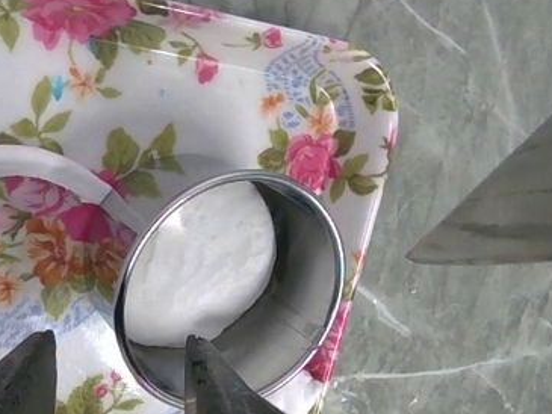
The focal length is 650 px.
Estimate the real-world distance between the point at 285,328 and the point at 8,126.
~0.088 metres

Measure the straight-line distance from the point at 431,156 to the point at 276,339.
~0.085 metres

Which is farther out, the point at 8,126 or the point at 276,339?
the point at 276,339

